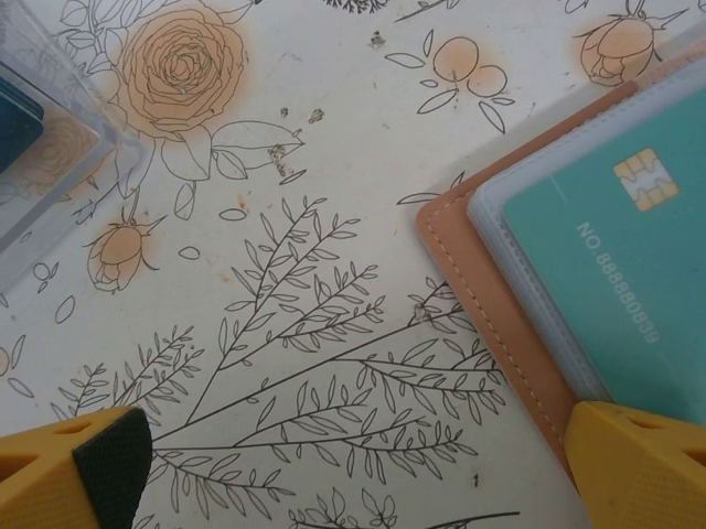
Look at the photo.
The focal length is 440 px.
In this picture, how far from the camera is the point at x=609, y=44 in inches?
Somewhere near 4.2 in.

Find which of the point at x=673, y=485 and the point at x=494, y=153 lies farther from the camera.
The point at x=494, y=153, by depth.

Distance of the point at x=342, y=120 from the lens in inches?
About 4.5 in.

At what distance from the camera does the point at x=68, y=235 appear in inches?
4.9 in or so.

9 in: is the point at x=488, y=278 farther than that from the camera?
no

